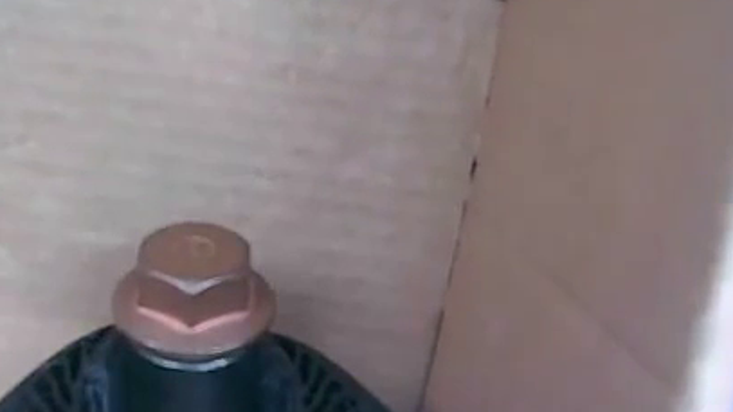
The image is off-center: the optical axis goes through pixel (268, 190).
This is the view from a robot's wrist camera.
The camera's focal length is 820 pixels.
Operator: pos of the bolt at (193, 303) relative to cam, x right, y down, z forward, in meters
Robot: (-0.009, 0.014, 0.103)
